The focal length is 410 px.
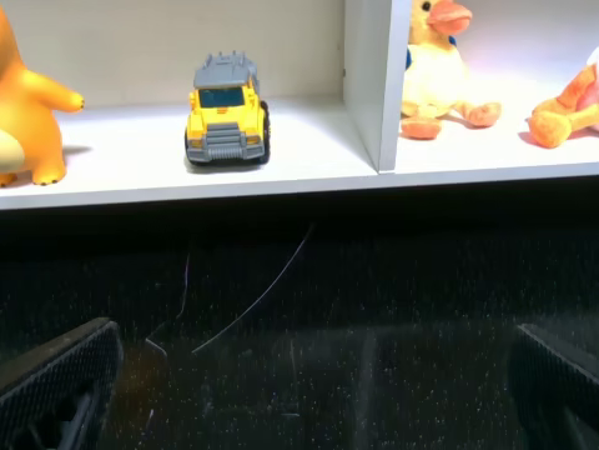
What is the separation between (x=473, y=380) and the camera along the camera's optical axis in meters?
0.27

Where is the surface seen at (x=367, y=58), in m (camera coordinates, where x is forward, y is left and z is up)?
(0.313, -0.052, 0.129)

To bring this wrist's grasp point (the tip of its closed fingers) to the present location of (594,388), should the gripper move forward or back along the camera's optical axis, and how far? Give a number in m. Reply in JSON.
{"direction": "back", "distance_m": 0.026}

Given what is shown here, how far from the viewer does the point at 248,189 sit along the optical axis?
30.4 centimetres

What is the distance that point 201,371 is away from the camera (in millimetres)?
271

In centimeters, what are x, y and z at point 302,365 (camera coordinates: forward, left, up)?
(27.5, -0.2, -9.5)

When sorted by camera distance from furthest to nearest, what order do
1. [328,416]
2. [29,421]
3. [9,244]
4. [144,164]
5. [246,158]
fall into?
[9,244]
[144,164]
[246,158]
[328,416]
[29,421]

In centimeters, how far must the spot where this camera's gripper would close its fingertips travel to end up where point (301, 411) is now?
17.0

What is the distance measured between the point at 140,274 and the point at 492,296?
0.982 feet

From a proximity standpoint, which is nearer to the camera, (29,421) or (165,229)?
(29,421)

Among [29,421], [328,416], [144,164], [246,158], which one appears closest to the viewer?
[29,421]

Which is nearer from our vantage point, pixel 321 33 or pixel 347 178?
pixel 347 178

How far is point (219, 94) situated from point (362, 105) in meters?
0.12

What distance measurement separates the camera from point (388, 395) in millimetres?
256

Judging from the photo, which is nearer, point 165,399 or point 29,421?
point 29,421

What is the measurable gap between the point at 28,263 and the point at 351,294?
0.30 metres

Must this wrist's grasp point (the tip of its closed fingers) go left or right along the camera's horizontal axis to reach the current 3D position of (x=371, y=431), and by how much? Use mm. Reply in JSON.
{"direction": "right", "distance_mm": 44}

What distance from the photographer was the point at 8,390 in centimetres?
6.4

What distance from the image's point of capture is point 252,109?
29.5 centimetres

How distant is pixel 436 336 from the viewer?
29.6cm

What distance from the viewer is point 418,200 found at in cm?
45.2

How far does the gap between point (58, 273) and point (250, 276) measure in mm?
177

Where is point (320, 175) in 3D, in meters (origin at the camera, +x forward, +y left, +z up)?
(0.303, -0.015, 0.037)

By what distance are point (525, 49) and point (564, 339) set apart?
29.2 cm

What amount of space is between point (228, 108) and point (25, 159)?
152 mm

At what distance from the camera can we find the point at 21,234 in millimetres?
413

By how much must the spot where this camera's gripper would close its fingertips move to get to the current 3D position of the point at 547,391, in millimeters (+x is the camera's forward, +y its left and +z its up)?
(-15, -52, 3)
